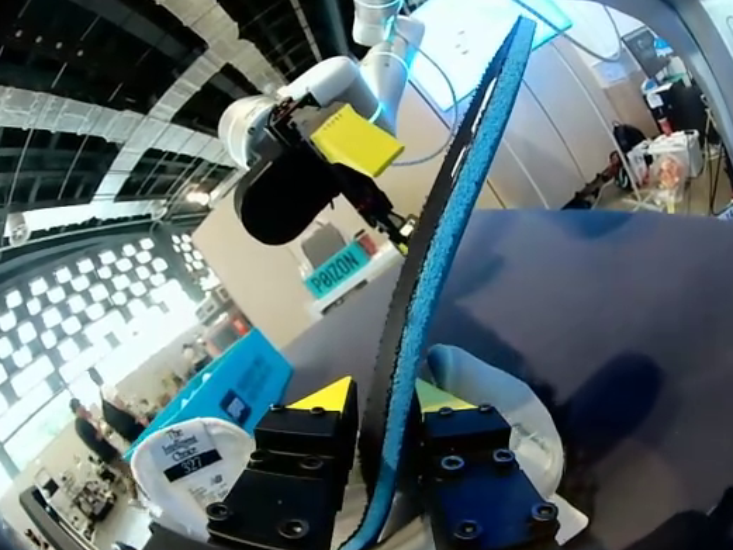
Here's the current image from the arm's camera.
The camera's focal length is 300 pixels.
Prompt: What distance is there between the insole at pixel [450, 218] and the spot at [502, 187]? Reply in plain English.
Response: A string stretched from the insole at pixel [450, 218] to the spot at [502, 187] would measure 2.2 m.

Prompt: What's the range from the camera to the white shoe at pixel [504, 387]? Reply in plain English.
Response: Looking through the camera, the white shoe at pixel [504, 387] is about 0.1 m away.

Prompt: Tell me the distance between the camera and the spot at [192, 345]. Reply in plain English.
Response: The z-distance from the camera to the spot at [192, 345] is 5.2 m.

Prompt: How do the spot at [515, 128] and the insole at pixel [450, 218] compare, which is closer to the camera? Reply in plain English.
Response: Of the spot at [515, 128] and the insole at pixel [450, 218], the shallower in depth is the insole at pixel [450, 218].

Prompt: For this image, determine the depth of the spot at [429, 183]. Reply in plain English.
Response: The estimated depth of the spot at [429, 183] from the camera is 2.0 m.

